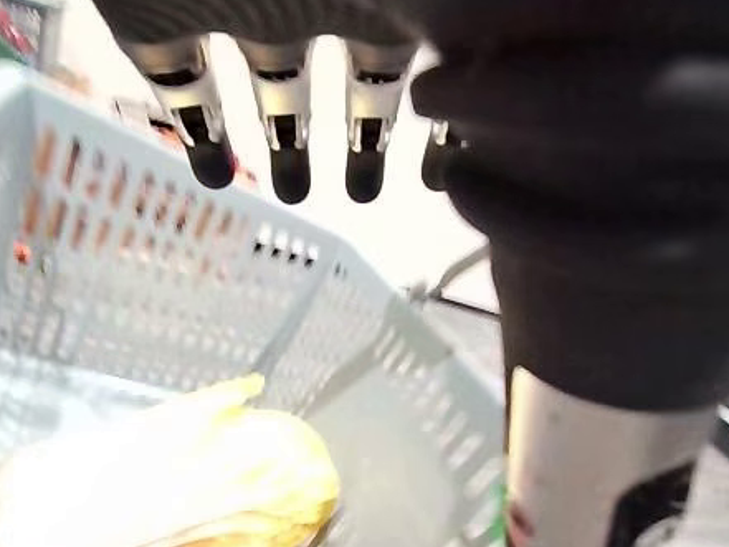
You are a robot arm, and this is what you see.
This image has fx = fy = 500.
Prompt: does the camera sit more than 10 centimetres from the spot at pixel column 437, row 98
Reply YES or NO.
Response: NO

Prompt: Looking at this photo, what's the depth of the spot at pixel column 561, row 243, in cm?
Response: approx. 6.2 centimetres

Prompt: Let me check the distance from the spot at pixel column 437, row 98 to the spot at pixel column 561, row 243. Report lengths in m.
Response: approx. 0.024 metres

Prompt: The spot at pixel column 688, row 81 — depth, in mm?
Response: approx. 52 millimetres

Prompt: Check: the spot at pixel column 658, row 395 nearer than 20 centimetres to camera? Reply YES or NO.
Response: YES

